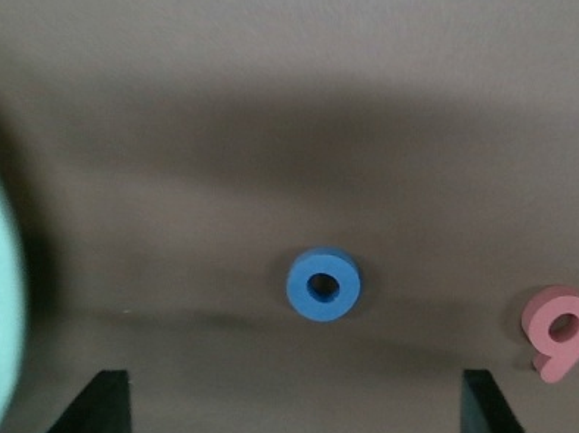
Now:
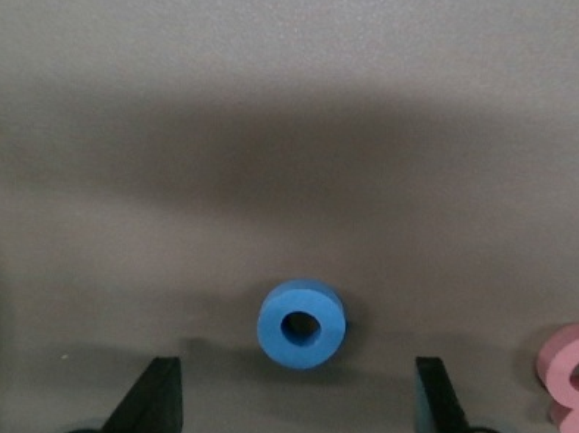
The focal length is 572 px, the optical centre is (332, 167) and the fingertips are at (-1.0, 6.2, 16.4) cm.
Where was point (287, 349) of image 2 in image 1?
[311, 304]
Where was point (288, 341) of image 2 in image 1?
[312, 298]
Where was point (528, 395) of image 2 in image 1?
[514, 346]
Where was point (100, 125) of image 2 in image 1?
[157, 119]
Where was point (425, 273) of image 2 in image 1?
[427, 242]
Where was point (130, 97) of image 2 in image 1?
[181, 95]
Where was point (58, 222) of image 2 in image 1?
[122, 198]
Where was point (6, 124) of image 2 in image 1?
[80, 117]
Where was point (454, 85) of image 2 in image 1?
[453, 85]
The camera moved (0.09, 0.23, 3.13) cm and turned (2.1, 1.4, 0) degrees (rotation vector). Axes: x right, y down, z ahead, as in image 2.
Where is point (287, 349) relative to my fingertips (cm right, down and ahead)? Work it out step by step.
Same point in image 1: (311, 304)
Lens distortion: small
Without the rotation = (311, 304) rotated by (-2.1, -1.4, 0) degrees = (297, 327)
Parallax in y = 327 - 349 = -22 px
Pixels from centre = 327 - 167 = 160 px
Depth = (focal length · move down - pixels from centre · move ahead) / parallax = (572 · 0.23 - 160 · 3.13) / (-22) = (131.56 - 500.8) / (-22) = -369.24 / (-22) = 16.8 cm
Right of the camera = (x - centre x) · depth / focal length = (287 - 332) · 16.8 / 572 = -1.3 cm
Down from the camera = (y - centre y) · depth / focal length = (349 - 167) · 16.8 / 572 = 5.3 cm
Offset = (right, down, depth) - fingertips = (-1.3, 5.3, 16.8) - (-1.0, 6.2, 16.4) = (-0.3, -0.9, 0.4) cm
Would closing now pinch that exact spot? yes
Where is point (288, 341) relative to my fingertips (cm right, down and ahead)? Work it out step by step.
Same point in image 1: (312, 298)
Lens distortion: small
Without the rotation = (312, 298) rotated by (-2.1, -1.4, 0) degrees = (298, 320)
Parallax in y = 320 - 341 = -21 px
Pixels from centre = 320 - 167 = 153 px
Depth = (focal length · move down - pixels from centre · move ahead) / parallax = (572 · 0.23 - 153 · 3.13) / (-21) = (131.56 - 478.89) / (-21) = -347.33 / (-21) = 16.5 cm
Right of the camera = (x - centre x) · depth / focal length = (288 - 332) · 16.5 / 572 = -1.3 cm
Down from the camera = (y - centre y) · depth / focal length = (341 - 167) · 16.5 / 572 = 5.0 cm
Offset = (right, down, depth) - fingertips = (-1.3, 5.0, 16.5) - (-1.0, 6.2, 16.4) = (-0.3, -1.2, 0.1) cm
Would closing now pinch that exact spot? maybe
